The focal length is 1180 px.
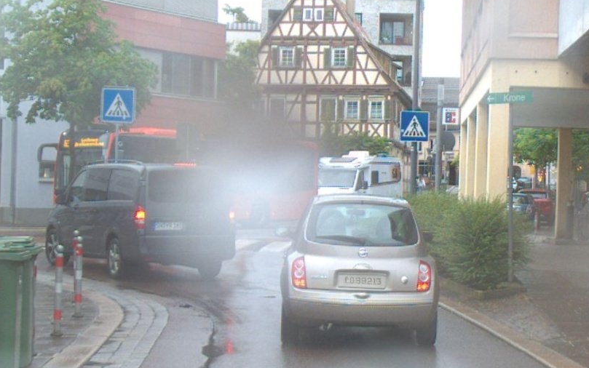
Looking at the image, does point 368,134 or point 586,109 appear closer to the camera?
point 586,109

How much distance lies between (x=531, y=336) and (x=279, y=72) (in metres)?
59.2

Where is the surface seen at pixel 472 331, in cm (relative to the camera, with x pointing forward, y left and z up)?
(1336, -204, -162)

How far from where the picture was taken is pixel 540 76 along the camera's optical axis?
20.0m

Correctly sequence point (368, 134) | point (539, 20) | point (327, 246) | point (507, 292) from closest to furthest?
point (327, 246)
point (507, 292)
point (539, 20)
point (368, 134)

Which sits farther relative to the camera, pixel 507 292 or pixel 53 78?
pixel 53 78

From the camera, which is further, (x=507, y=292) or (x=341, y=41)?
(x=341, y=41)

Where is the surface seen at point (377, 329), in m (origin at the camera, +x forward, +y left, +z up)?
(11.61, -0.82, -1.37)

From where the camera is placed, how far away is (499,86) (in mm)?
20068

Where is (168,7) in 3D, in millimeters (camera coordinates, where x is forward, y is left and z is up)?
(45252, 4737, 6386)

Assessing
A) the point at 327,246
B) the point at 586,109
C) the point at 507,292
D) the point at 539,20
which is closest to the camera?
the point at 327,246

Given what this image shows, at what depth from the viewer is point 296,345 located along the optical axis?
38.5 feet

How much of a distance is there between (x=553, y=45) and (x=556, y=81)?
1.93 feet

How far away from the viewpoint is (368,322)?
1168 centimetres

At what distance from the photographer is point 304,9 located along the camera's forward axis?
70660 mm

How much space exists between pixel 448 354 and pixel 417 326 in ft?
1.36

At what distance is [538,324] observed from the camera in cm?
1332

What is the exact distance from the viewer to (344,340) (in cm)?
1169

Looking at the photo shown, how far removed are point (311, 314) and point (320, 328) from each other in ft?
0.54

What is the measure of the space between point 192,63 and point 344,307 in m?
35.5

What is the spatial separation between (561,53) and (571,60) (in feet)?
0.77

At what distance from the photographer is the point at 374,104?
7495 centimetres

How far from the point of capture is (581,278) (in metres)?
18.2
